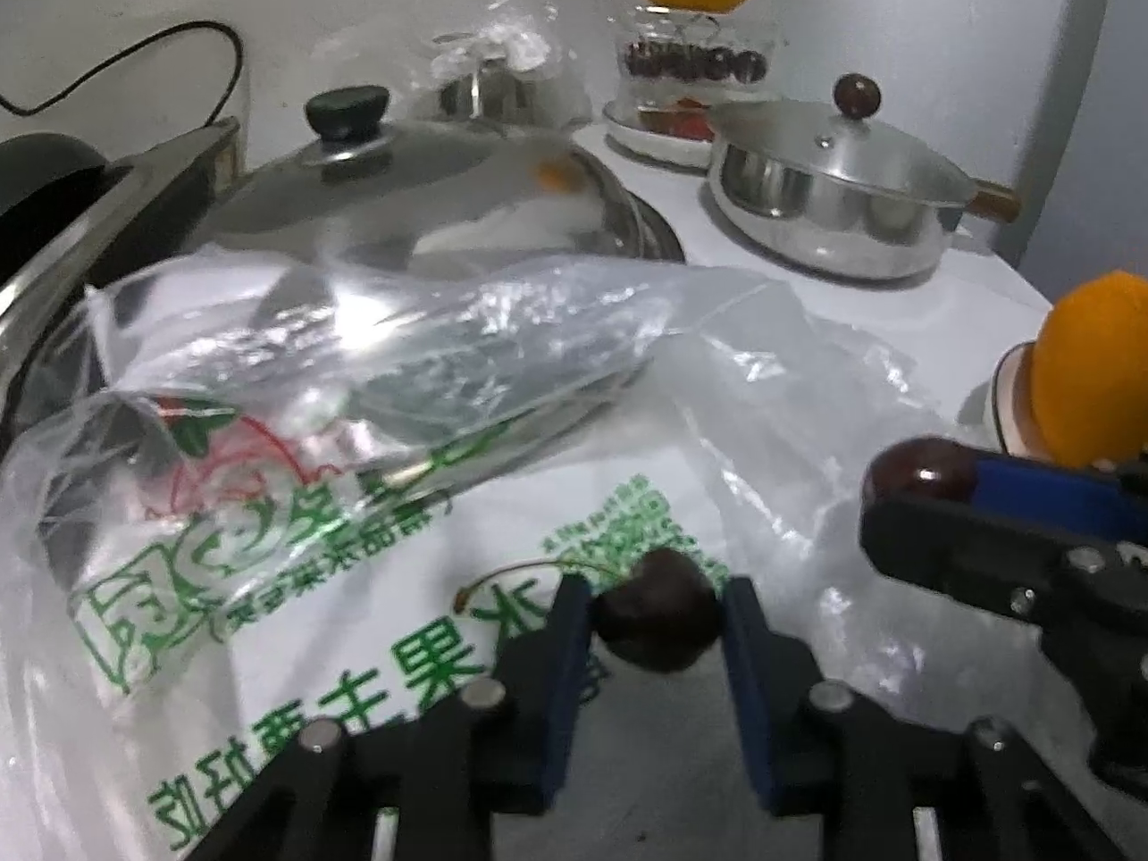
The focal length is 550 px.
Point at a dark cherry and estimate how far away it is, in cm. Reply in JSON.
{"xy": [657, 619], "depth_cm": 10.9}
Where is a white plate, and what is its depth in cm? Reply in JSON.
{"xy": [678, 151], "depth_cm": 35.6}
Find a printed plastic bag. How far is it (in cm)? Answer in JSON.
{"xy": [246, 497], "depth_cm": 12.8}
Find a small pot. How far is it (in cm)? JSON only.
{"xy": [836, 191], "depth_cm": 23.3}
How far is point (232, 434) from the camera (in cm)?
11.7
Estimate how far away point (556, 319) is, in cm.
12.9
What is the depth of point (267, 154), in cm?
37.0
